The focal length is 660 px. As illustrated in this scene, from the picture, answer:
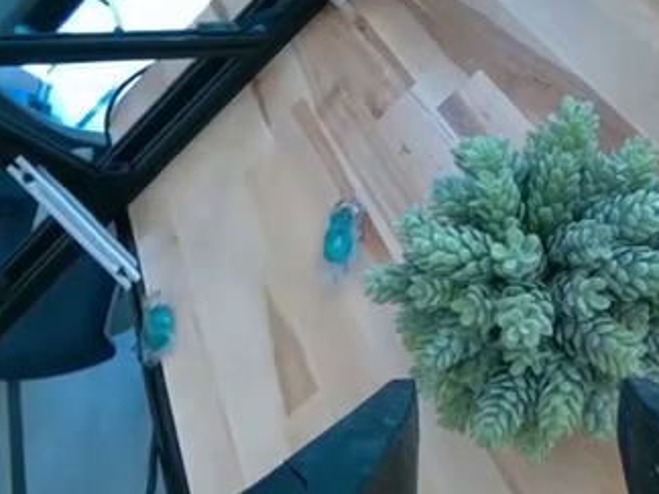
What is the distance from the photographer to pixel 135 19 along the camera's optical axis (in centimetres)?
100.5

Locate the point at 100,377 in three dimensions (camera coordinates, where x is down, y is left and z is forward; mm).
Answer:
(437, 740, 2345)

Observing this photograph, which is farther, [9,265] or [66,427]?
[66,427]

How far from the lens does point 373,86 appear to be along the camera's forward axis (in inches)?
22.14

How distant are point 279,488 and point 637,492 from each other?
0.05m

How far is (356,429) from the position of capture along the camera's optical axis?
83 mm

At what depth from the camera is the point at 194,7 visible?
87.9 centimetres

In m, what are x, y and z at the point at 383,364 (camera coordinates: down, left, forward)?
(0.078, -0.036, 0.434)

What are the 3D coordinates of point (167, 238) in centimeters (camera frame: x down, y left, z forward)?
(-0.6, 14.9, 67.4)

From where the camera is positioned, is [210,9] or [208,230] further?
[210,9]

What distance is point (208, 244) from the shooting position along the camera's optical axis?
2.047 feet

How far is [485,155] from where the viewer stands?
0.26m

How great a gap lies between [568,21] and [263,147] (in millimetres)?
297

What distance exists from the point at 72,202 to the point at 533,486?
1.721ft

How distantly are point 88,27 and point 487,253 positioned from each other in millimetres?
997

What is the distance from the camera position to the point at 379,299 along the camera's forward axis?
0.28 m

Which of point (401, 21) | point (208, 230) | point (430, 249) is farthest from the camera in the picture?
point (208, 230)

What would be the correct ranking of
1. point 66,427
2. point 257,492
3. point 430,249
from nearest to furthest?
point 257,492, point 430,249, point 66,427

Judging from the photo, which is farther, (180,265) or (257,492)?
(180,265)

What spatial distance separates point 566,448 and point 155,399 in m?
0.37

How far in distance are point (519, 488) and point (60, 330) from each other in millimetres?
1189

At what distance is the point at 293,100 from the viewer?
630mm

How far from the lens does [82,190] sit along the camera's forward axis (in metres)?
0.72
